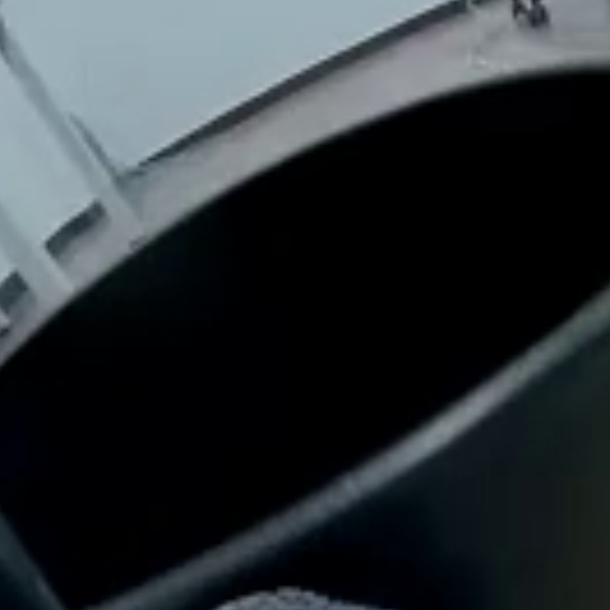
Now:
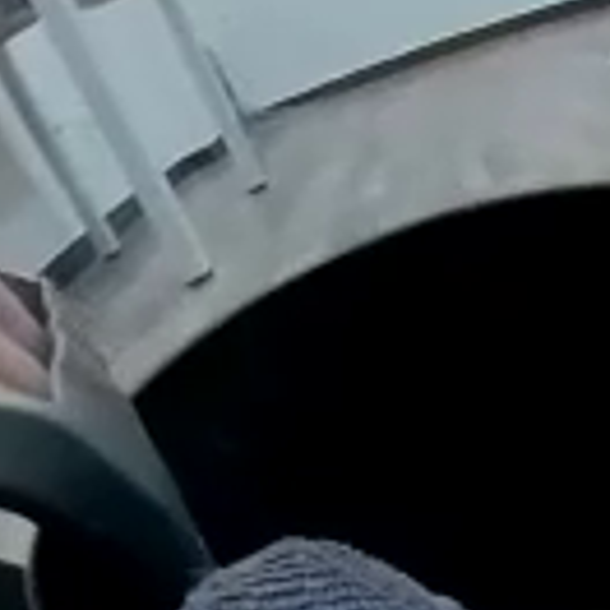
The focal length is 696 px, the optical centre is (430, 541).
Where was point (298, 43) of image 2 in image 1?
[161, 95]
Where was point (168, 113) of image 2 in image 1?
[39, 183]
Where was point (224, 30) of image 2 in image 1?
[83, 92]
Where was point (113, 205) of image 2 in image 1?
out of view
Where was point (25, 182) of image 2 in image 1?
out of view
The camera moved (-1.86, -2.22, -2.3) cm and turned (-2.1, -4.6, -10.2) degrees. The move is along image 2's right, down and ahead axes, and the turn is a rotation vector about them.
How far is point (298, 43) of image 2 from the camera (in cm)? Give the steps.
Same point in image 1: (161, 95)
Lens distortion: too large to triangulate
Depth by eye: about 287.1 cm
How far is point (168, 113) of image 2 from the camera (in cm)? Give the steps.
Same point in image 1: (39, 183)
Lens distortion: too large to triangulate
Depth by eye: about 253.0 cm
